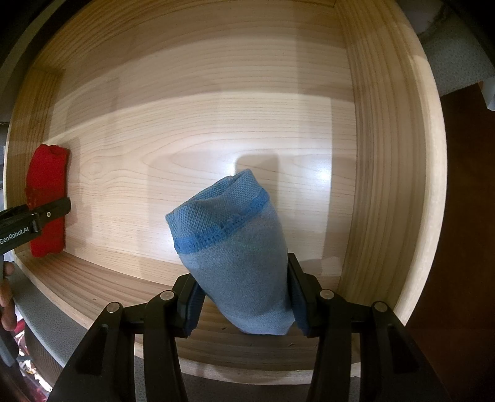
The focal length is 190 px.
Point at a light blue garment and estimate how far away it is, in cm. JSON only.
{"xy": [229, 240], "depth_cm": 7.8}
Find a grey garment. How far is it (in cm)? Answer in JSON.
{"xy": [241, 271], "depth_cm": 8.2}
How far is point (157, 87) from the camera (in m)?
0.125
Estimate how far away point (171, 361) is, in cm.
4.4
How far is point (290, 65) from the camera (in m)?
0.116
